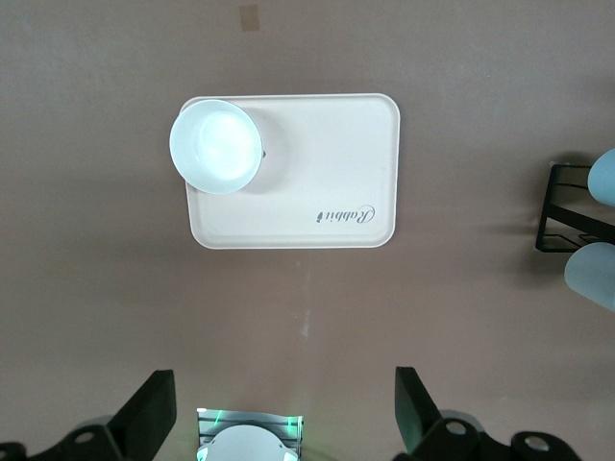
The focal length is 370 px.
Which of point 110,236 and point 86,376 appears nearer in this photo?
point 110,236

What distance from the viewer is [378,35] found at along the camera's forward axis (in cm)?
48.6

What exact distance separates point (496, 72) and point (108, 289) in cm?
66.6

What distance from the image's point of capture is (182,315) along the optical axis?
2.021 feet

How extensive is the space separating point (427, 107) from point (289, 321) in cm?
38.8

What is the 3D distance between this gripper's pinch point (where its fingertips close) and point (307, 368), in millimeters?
505

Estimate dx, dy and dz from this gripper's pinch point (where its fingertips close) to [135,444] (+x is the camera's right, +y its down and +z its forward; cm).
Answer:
(-4.5, 0.4, -4.8)

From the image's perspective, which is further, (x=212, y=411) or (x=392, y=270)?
(x=212, y=411)

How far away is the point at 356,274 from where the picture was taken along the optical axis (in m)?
0.59

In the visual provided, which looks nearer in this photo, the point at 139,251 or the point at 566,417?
the point at 139,251

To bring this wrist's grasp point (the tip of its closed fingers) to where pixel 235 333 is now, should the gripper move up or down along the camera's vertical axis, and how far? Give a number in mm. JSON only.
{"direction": "down", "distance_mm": 104}

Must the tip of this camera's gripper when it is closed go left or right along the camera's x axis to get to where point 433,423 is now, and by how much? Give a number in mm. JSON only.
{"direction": "right", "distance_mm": 48}

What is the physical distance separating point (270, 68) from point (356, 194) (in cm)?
21.0

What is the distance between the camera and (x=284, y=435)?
0.69 meters

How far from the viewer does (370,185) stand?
21.43 inches

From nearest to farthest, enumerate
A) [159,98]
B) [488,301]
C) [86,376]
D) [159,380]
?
[159,380] < [159,98] < [488,301] < [86,376]

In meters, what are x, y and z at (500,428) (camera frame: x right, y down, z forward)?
(0.344, 0.352, 0.669)

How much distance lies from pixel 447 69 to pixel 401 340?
0.42 m

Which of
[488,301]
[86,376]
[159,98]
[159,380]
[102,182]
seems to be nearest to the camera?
[159,380]

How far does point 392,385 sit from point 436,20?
567 mm

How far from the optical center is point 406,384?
133mm

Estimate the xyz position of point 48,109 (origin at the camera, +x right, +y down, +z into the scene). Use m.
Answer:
(-0.372, -0.177, 0.523)

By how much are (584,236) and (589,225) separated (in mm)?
116

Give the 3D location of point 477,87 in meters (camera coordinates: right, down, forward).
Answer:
(0.226, -0.200, 0.503)

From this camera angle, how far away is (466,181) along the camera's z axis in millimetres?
541

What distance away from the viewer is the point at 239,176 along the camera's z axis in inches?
20.51

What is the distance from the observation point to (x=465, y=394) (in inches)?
25.58
